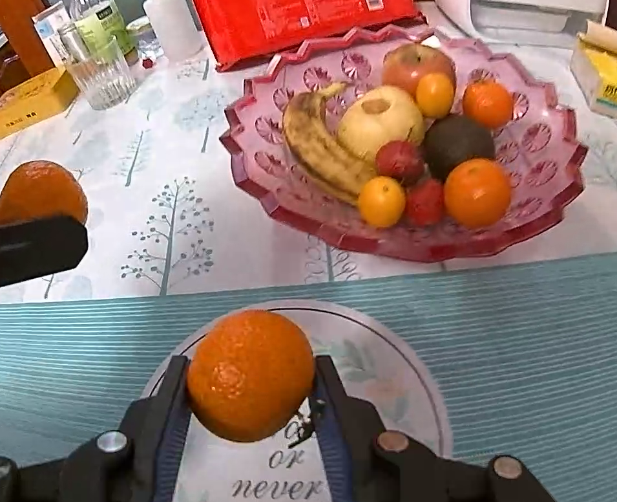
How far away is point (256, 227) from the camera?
1.024 feet

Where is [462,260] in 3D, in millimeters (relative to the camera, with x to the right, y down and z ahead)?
(112, 6, 270)

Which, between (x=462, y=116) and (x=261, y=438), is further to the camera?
(x=462, y=116)

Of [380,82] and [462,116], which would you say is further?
[380,82]

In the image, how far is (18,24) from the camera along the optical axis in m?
0.514

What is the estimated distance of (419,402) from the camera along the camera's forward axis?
21.8cm

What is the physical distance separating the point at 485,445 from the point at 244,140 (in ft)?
0.864

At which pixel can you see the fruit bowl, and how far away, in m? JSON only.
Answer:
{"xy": [566, 153], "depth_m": 0.234}

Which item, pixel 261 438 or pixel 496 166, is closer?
pixel 261 438

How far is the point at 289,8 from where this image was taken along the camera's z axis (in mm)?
417

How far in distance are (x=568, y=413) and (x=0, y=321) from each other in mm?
474

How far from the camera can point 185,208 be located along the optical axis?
1.101 ft

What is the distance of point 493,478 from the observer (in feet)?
0.211

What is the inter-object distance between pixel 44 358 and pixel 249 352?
0.268 meters

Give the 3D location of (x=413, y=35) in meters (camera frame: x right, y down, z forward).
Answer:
(0.110, -0.210, 0.340)

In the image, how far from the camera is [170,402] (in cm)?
8.6

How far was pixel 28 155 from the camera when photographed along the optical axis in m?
0.459

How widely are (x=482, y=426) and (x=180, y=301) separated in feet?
0.741
